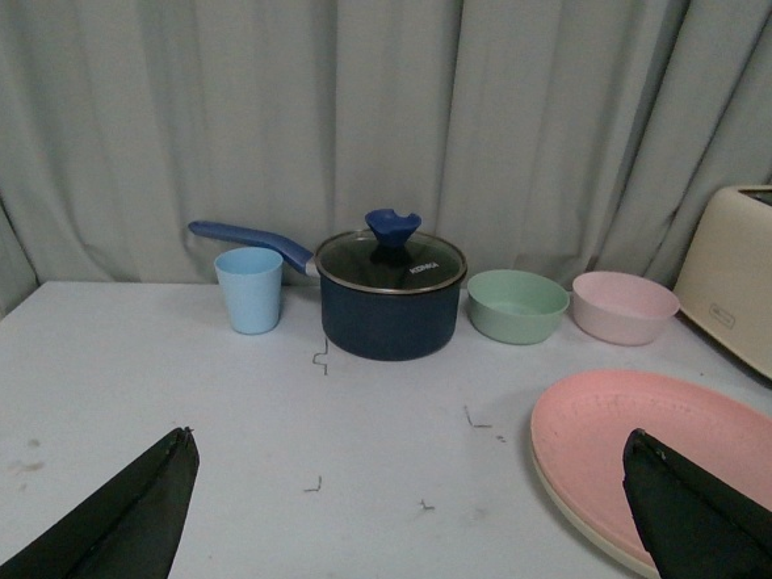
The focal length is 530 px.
The left-right offset of the pink plate located at 586,414 with respect to the end effector is 20.6 cm to the right.
Measured along the approach axis, the fingertips are short of the pink plate located at 586,414 by 29.3 cm.
